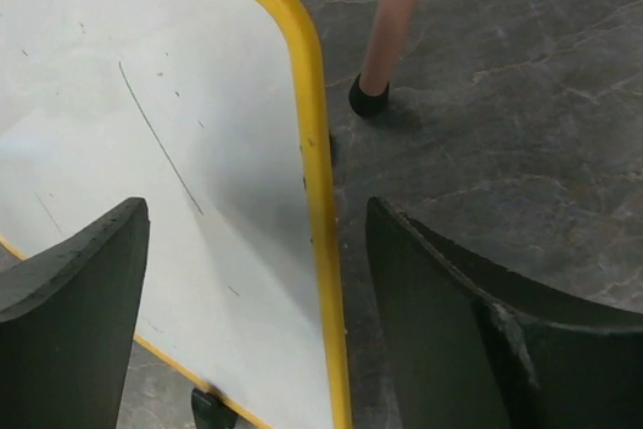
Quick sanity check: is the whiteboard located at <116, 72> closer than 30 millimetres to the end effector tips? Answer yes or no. No.
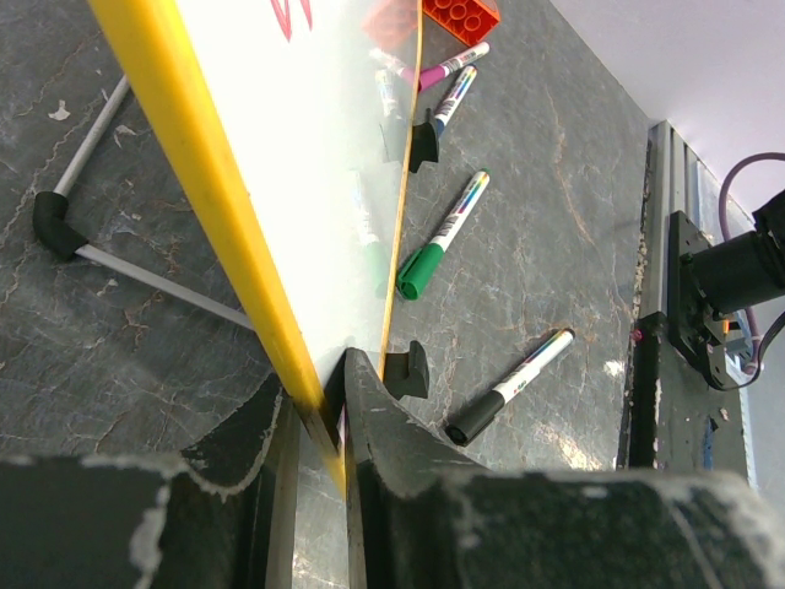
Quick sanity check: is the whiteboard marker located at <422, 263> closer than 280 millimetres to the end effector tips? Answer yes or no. Yes.
